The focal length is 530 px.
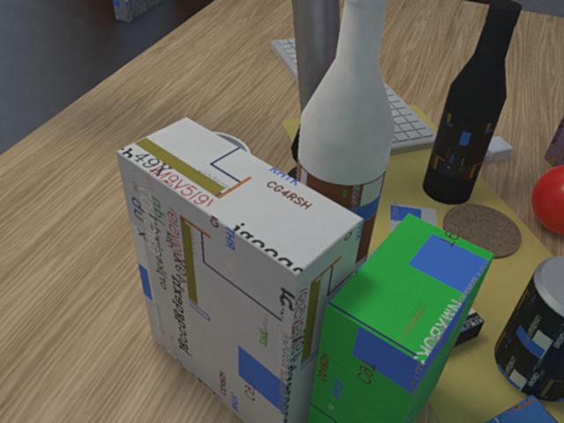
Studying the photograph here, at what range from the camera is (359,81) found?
1.264ft

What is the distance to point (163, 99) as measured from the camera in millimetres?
802

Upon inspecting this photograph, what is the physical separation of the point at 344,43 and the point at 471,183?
1.064ft

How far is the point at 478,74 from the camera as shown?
547 millimetres

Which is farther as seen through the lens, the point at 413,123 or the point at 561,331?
the point at 413,123

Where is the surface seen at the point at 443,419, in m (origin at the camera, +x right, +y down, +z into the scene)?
(0.133, 0.171, 0.439)

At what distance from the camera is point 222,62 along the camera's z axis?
35.51 inches

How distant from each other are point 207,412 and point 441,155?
380 millimetres

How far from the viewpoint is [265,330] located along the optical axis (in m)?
0.327

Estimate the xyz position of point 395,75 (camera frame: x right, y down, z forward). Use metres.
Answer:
(0.190, -0.229, 0.895)

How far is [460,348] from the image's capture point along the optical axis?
19.36 inches

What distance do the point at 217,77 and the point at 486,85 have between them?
0.454m

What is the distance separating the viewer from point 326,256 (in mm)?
292

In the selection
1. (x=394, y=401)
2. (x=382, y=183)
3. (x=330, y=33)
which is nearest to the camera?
(x=394, y=401)

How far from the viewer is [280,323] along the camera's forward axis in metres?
0.310

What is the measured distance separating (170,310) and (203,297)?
67 millimetres

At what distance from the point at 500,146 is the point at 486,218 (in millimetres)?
137

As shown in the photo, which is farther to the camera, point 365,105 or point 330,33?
point 330,33

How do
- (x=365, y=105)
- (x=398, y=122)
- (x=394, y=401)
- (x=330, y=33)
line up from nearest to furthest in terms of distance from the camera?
(x=394, y=401) → (x=365, y=105) → (x=330, y=33) → (x=398, y=122)

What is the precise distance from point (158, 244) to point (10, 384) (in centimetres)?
19.9

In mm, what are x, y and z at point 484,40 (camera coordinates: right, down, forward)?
(202, -171, 532)

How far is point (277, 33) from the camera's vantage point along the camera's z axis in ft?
3.285
